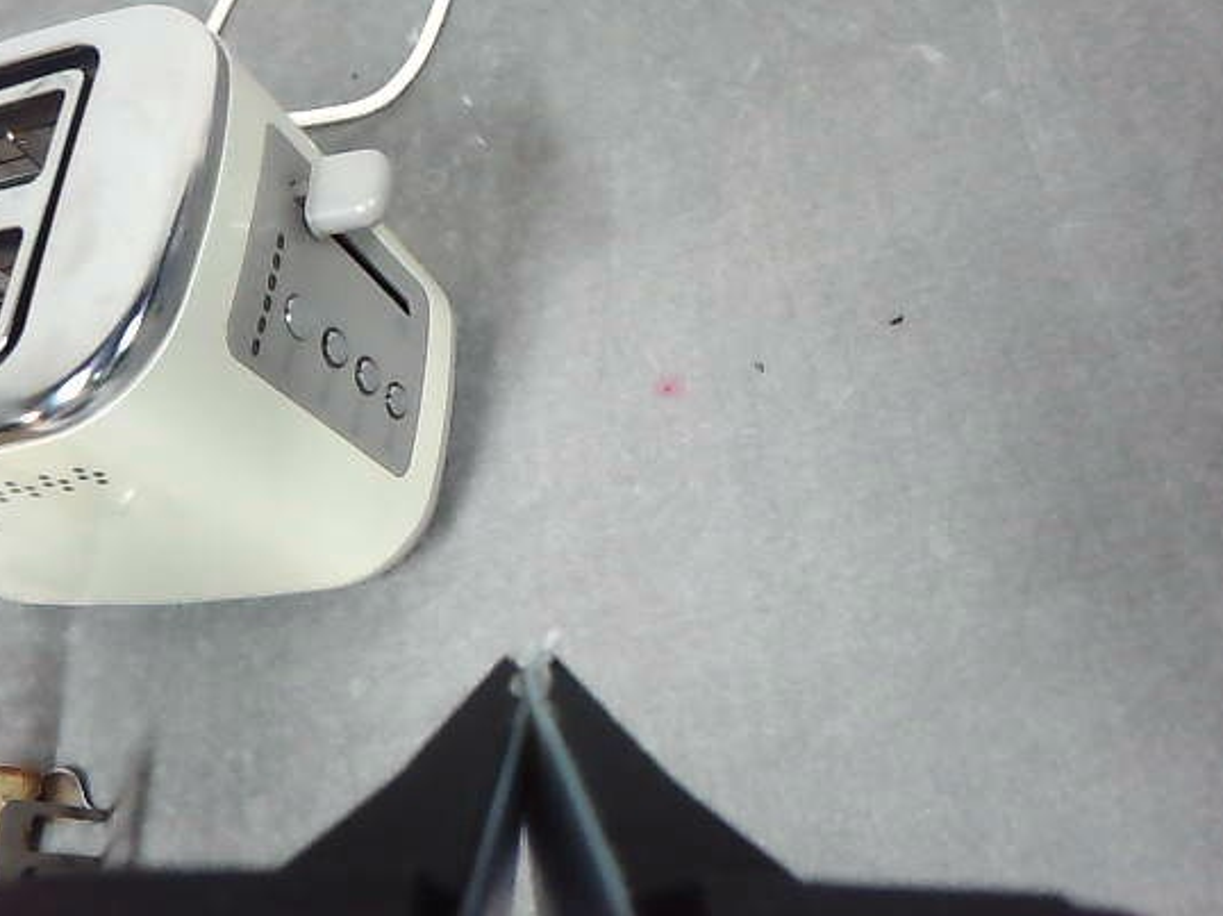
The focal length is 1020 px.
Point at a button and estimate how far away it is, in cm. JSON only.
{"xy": [351, 189], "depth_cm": 32.6}
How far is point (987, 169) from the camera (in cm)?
39.5
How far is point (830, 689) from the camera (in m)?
0.35
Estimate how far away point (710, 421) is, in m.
0.40
